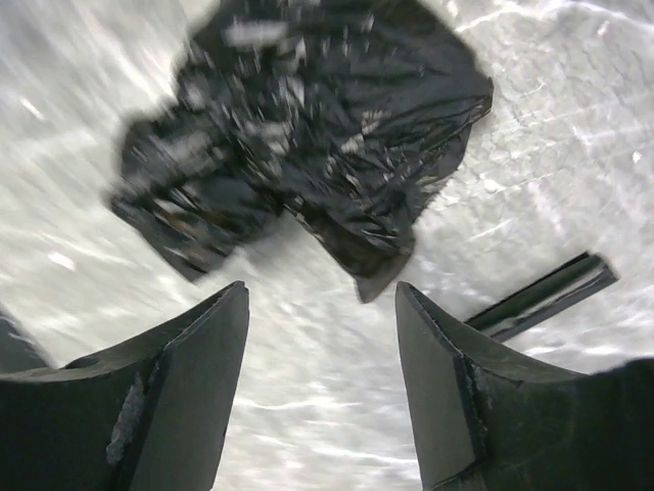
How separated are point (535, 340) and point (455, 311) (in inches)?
2.36

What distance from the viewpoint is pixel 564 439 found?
0.148ft

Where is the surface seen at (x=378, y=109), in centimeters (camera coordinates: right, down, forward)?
(2.2, -6.5, 19.7)

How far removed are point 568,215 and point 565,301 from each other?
0.177 ft

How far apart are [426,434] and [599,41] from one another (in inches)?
9.49

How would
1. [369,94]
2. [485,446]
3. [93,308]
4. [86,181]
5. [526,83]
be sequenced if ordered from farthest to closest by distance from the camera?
[93,308], [86,181], [526,83], [369,94], [485,446]

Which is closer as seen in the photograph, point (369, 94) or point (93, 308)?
point (369, 94)

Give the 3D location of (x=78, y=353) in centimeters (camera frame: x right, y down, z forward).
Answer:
(-20.3, 8.7, 31.5)

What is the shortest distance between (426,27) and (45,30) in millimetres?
238

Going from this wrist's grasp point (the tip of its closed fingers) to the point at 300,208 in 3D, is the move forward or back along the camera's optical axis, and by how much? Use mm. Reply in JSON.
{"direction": "forward", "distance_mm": 64}

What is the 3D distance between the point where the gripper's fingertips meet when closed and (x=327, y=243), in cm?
8.4

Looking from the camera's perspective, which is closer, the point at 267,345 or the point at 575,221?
the point at 575,221

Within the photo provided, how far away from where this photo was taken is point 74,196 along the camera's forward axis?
0.918ft

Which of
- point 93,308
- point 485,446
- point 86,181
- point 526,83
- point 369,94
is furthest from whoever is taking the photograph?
point 93,308

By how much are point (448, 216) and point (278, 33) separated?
0.148 meters

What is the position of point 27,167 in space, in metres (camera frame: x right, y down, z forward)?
(-0.215, -0.053, 0.277)

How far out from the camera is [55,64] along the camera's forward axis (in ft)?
0.842

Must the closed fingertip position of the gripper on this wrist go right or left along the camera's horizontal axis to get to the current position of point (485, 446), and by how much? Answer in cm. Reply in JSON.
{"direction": "right", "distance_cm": 2.9}

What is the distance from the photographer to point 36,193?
282mm

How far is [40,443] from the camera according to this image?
0.168 ft

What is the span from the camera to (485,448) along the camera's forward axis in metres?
0.062

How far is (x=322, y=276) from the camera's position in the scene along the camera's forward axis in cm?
27.8

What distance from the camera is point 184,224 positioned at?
0.196 metres

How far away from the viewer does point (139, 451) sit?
6.9 centimetres

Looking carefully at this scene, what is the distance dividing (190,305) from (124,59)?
169 millimetres

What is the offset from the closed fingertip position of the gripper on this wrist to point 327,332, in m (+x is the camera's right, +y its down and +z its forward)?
(0.000, 0.046, 0.140)

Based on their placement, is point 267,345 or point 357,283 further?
point 267,345
